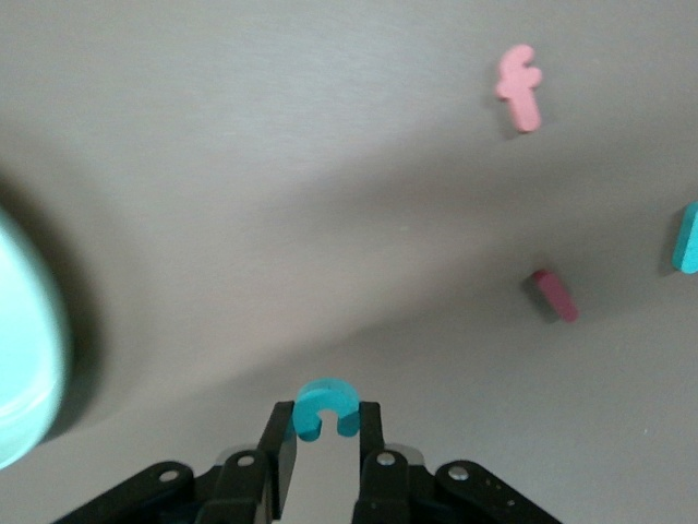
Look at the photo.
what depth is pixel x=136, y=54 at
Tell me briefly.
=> About 19 centimeters from the camera.
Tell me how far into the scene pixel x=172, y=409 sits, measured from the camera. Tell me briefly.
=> 24 centimeters or so.
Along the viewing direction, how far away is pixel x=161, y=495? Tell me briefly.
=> Estimated at 10 centimeters.
